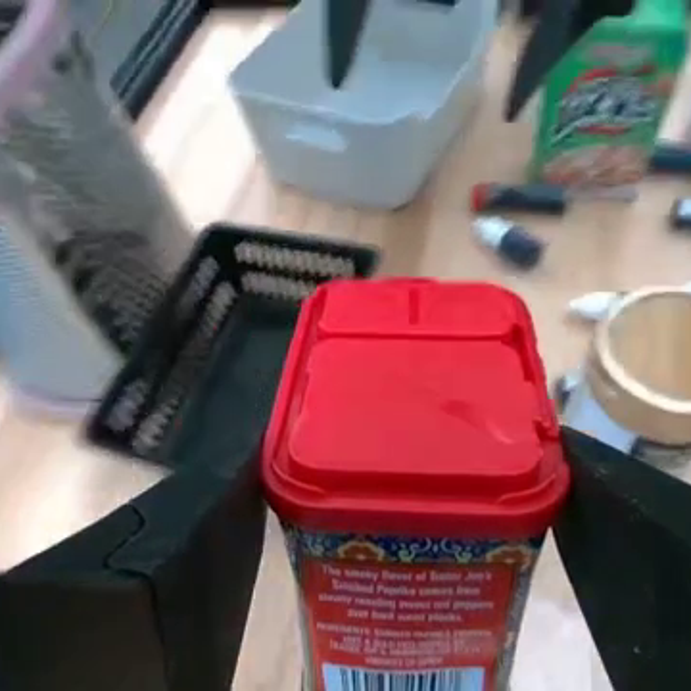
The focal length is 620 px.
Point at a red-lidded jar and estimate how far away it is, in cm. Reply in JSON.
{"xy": [417, 473], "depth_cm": 8.5}
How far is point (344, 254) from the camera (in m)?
0.358
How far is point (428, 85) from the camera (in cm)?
52.6
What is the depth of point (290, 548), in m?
0.094
